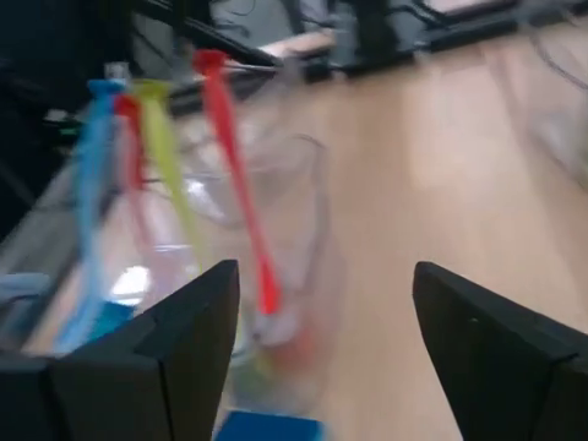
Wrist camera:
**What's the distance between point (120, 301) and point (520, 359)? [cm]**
~38.3 centimetres.

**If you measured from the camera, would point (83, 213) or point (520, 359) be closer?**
Point (520, 359).

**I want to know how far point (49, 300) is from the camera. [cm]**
~42.4 centimetres.

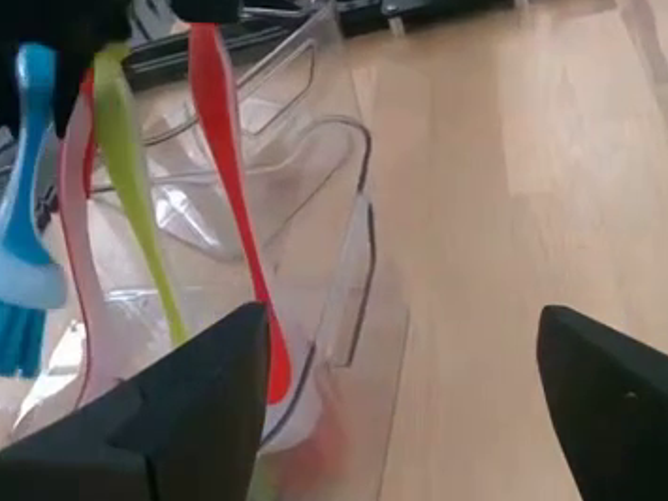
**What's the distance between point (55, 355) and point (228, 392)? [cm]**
~36.1 centimetres.

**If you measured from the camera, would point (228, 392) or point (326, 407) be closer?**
Point (228, 392).

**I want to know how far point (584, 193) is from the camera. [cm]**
~33.9 centimetres.

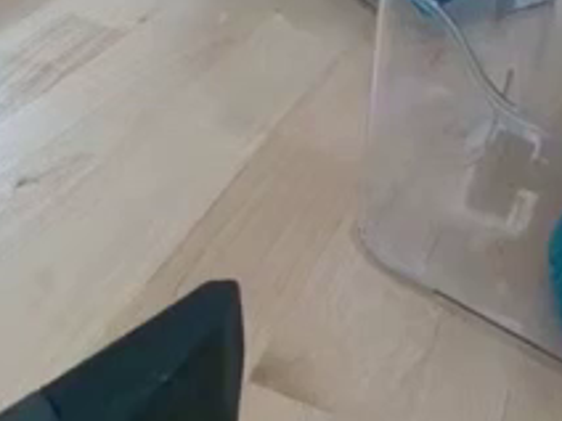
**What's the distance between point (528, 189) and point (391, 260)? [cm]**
~6.4 centimetres.

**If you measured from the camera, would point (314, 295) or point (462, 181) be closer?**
Point (314, 295).

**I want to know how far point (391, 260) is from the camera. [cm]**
~28.8 centimetres.

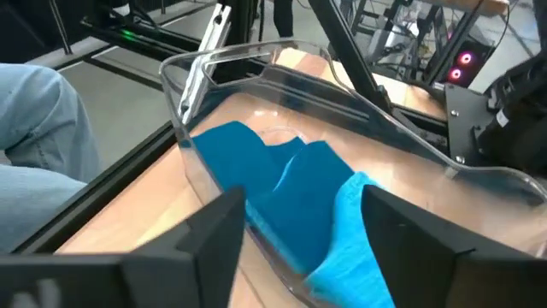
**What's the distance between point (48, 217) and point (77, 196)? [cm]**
~2.5 centimetres.

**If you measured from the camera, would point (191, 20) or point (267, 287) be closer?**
Point (267, 287).

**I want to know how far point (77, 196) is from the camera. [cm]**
~23.9 centimetres.

